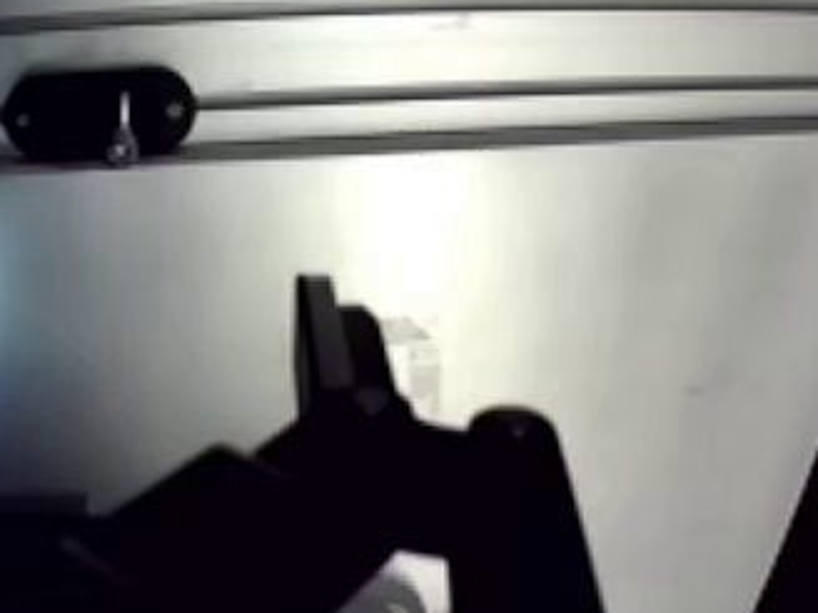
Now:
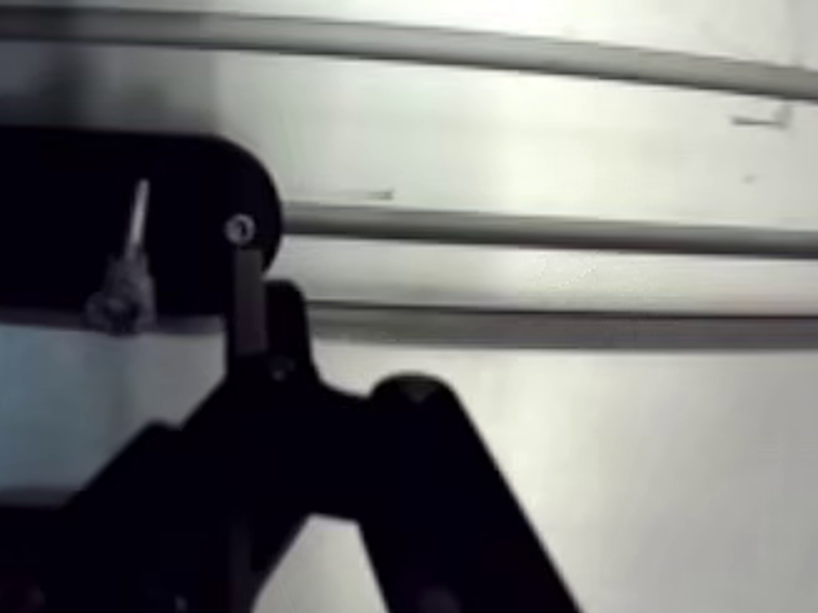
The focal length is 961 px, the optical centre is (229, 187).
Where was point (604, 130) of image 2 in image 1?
[358, 40]
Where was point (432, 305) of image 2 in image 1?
[280, 138]
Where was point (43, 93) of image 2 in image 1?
[71, 55]
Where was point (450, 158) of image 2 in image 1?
[277, 63]
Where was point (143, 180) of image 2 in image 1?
[125, 92]
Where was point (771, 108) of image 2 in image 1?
[454, 18]
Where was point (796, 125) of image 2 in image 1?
[472, 25]
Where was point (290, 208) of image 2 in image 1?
[200, 97]
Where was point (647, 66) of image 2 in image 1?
[378, 4]
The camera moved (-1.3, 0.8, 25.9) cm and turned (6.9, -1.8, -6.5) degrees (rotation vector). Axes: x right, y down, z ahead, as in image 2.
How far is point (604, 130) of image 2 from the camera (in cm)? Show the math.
In image 1: (358, 40)
Lens distortion: too large to triangulate
Depth by eye ≈ 25.1 cm
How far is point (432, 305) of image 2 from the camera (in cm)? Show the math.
In image 1: (280, 138)
Lens distortion: small
Without the rotation = (280, 138) rotated by (-6.9, 1.8, 6.5) degrees = (309, 262)
Disparity in x = 309 - 432 = -123 px
Pixels from centre = 309 - 229 = 80 px
Depth = (focal length · move right - pixels from centre · move ahead) / disparity = (961 · (-1.3) - 80 · 25.9) / (-123) = (-1249.3 - 2072) / (-123) = -3321.3 / (-123) = 27.0 cm
